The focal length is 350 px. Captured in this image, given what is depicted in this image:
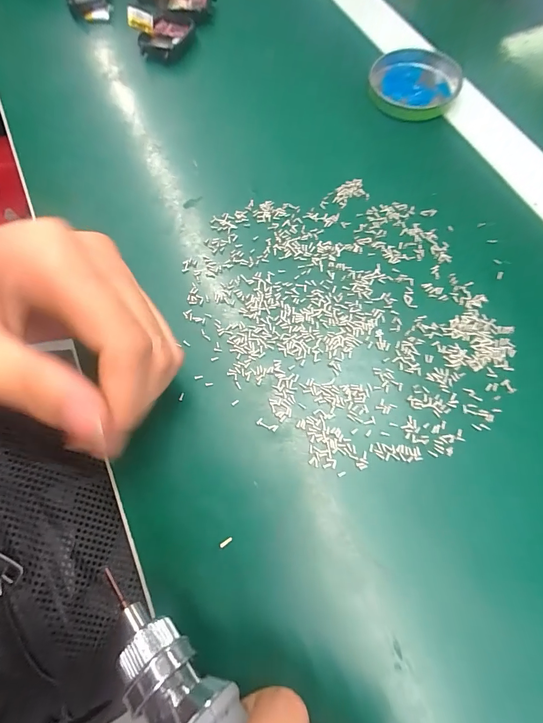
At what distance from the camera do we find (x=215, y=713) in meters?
0.107

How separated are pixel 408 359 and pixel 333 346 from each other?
42 mm

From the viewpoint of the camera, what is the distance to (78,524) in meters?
0.229

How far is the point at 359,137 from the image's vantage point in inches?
13.47

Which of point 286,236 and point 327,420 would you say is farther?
point 286,236

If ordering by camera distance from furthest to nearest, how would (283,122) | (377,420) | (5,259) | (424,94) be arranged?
(283,122) → (424,94) → (377,420) → (5,259)

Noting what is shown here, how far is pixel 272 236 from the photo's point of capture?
0.221 metres

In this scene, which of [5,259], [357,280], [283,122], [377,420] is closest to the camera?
[5,259]

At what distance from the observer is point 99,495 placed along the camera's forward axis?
23.7cm

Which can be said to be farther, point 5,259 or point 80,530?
point 80,530

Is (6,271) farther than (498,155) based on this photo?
No

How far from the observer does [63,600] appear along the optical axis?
8.54 inches

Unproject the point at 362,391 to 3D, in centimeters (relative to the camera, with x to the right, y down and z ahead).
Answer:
(4.8, 1.6, 18.7)

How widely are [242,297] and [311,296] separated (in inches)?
1.60

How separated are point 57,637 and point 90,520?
67mm

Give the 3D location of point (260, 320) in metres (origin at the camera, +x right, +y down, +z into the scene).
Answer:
(-0.006, -0.024, 0.202)

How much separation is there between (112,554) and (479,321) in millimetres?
275

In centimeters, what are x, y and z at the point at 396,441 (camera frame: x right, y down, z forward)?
(6.4, 4.1, 17.8)

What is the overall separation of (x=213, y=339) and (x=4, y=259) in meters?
0.104

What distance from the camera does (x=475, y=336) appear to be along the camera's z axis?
0.195 metres

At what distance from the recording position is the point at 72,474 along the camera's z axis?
23.4 cm

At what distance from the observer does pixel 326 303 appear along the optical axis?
20.4 cm
